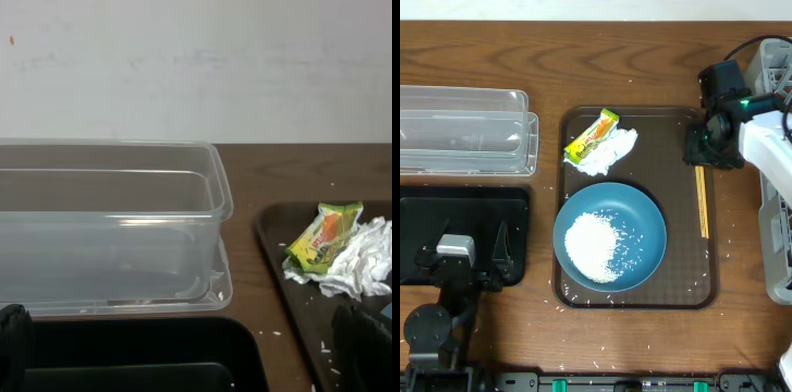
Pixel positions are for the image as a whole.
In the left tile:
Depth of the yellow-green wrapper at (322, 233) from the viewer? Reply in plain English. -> Around 361 mm.
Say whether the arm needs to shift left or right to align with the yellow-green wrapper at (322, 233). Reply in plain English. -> Should be right.
